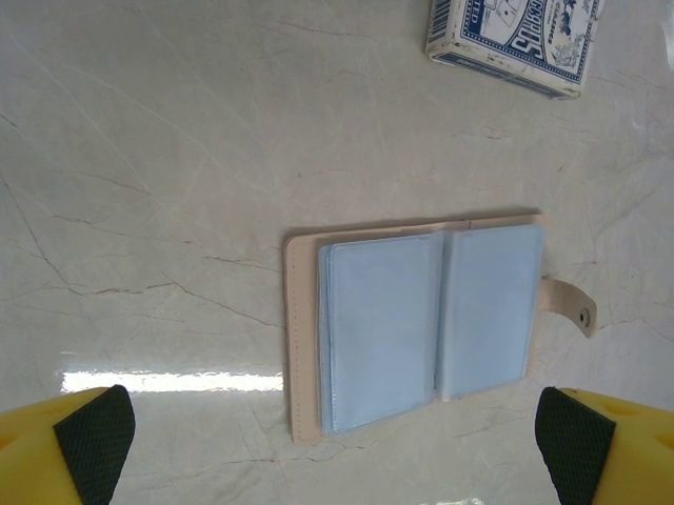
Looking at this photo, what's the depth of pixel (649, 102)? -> It's roughly 26.2 cm from the lens.
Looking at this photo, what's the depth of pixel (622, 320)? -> It's roughly 30.2 cm from the lens.
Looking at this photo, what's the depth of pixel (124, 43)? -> It's roughly 14.2 cm from the lens.
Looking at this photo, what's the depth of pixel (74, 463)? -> It's roughly 7.3 cm from the lens.
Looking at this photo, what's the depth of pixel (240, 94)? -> It's roughly 16.1 cm from the lens.
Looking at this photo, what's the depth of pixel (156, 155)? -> It's roughly 15.3 cm from the lens.
